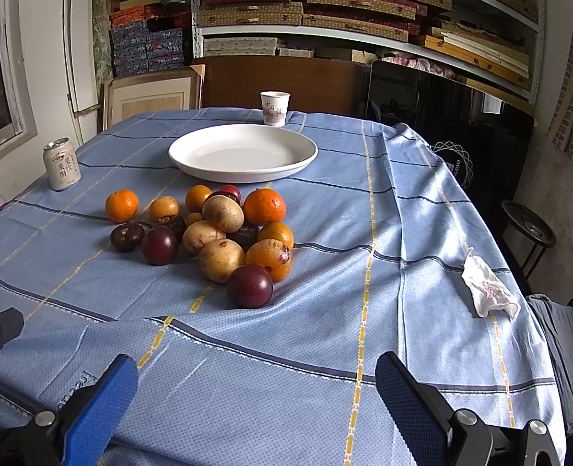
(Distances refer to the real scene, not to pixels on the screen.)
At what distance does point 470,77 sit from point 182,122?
1.513 m

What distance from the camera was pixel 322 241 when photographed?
0.344m

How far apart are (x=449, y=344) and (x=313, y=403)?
0.147 meters

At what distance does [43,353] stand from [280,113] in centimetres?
68.7

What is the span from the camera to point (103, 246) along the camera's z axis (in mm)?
311

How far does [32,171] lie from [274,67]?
134.9 centimetres

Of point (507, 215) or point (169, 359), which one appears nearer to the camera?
point (169, 359)

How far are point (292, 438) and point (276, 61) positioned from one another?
1.562m

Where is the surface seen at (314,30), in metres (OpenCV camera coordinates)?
(0.166, -1.029, 1.237)

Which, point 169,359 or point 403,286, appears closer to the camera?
point 169,359

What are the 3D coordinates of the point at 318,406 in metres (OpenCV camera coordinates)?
(0.025, 0.118, 0.178)

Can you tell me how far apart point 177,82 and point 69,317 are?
153.2 centimetres

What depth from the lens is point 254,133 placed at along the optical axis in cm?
59.2

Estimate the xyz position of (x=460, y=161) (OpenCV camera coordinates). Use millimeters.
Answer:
(924, -402, 1348)

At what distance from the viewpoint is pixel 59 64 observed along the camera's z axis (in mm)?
1045

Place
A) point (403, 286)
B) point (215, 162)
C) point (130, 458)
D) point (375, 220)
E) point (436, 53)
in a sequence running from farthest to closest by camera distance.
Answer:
1. point (436, 53)
2. point (215, 162)
3. point (375, 220)
4. point (403, 286)
5. point (130, 458)

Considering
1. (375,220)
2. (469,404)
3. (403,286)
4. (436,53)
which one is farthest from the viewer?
(436,53)

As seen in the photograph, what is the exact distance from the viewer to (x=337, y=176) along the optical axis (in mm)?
494

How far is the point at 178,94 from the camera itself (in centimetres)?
140.6

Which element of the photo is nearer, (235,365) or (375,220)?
(235,365)

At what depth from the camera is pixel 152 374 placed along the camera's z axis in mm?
172

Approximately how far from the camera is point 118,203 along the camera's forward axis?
337 mm

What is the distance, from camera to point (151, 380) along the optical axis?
0.547ft
